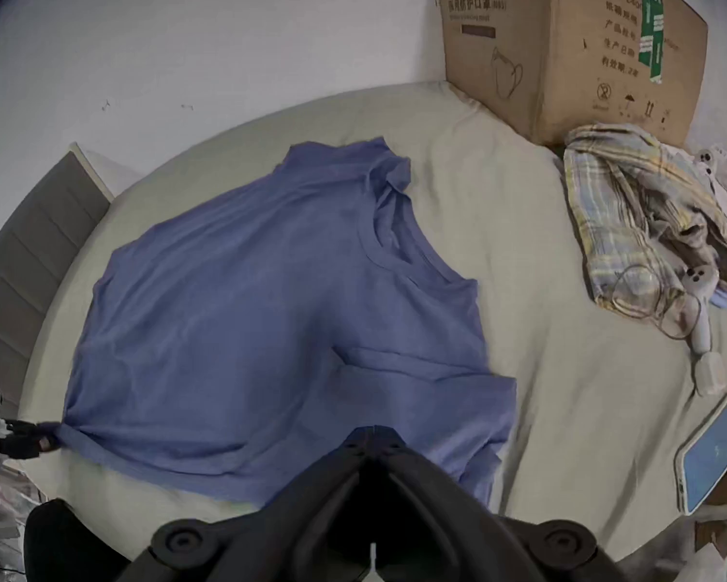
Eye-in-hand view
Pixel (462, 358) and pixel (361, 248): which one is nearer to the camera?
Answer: pixel (462, 358)
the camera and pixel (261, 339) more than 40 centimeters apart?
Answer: nope
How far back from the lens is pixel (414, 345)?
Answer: about 22.1 centimeters
